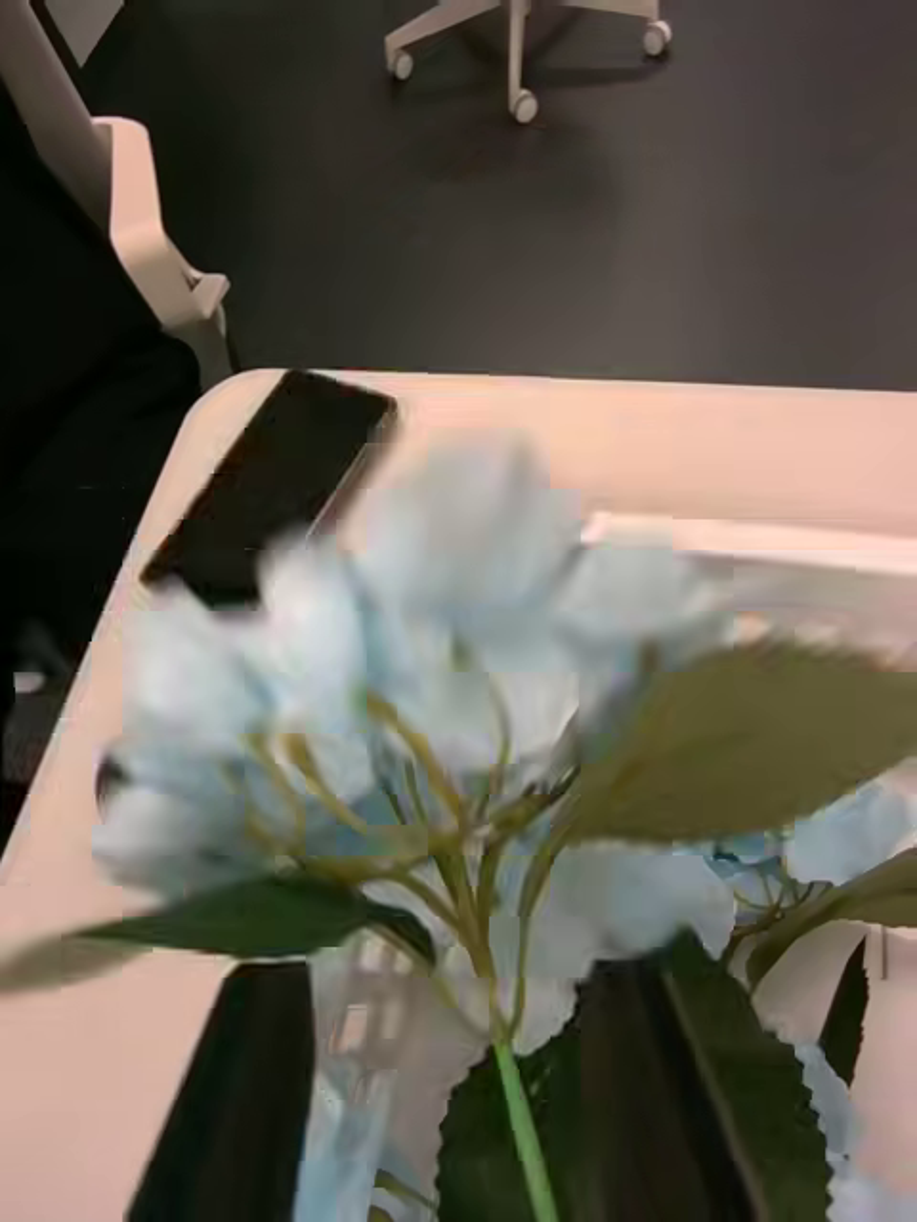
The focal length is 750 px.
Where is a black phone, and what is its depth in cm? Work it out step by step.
Location: (268, 480)
Edge pixels: (200, 596), (350, 387)
Span in pixels = √((350 − 200)² + (596 − 387)²) = 257 px
Actual span ≈ 15.5 cm
Distance from the camera = focal length × actual span ÷ span in pixels = 750 × 15.5 ÷ 257 = 45.2 cm
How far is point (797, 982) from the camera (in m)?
0.29
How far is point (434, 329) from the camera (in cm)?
148.9
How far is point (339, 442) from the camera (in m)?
0.44
